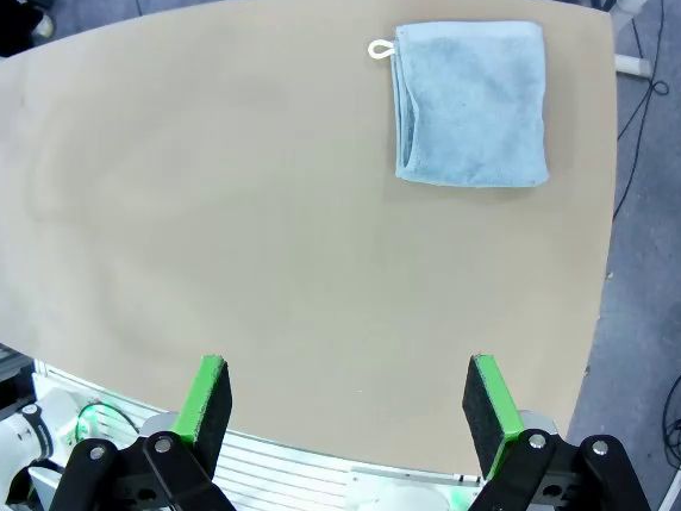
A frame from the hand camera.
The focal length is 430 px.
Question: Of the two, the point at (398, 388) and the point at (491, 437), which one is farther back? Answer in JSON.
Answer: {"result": "point at (398, 388)"}

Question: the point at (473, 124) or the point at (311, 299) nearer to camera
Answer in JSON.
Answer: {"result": "point at (473, 124)"}

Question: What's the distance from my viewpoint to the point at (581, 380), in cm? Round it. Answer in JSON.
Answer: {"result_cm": 45}

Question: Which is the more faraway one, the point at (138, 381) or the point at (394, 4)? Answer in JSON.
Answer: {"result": "point at (138, 381)"}

